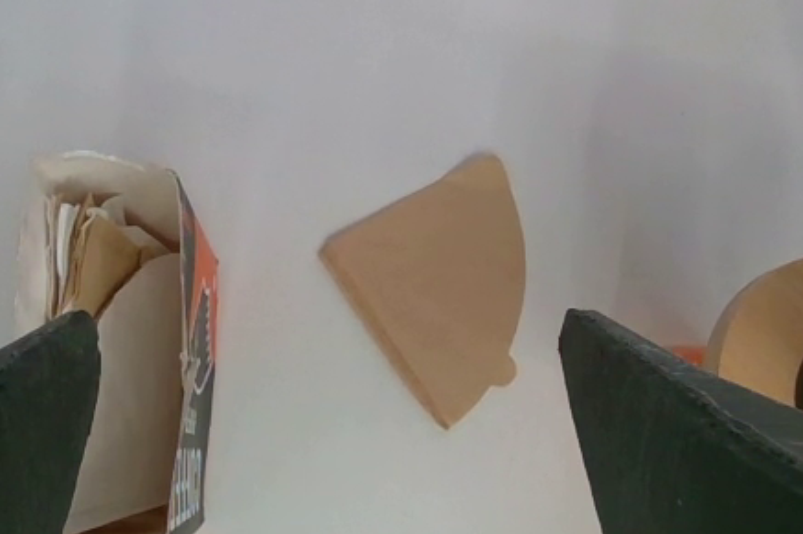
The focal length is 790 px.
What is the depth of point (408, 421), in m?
0.403
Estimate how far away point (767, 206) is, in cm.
46.3
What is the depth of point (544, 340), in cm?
42.4
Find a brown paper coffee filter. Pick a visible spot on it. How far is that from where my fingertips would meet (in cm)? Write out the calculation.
Where the fingertips would meet: pixel (329, 328), depth ≈ 14.9 cm
Brown paper coffee filter: pixel (423, 263), depth ≈ 42.6 cm
Forward = object depth - fingertip depth = 42.6 - 14.9 = 27.7 cm
Right of the fingertips ≈ 4.8 cm
Down from the fingertips ≈ -0.2 cm
Total distance = √(forward² + right² + down²) = √(27.7² + 4.8² + (-0.2)²) = 28.1 cm
